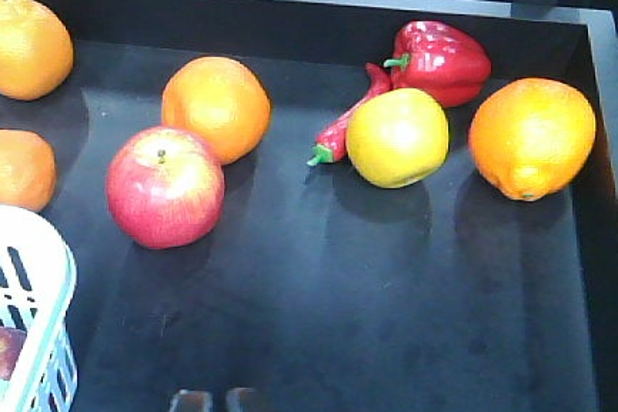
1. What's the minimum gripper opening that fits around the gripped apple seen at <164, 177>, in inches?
Around 3.7 inches.
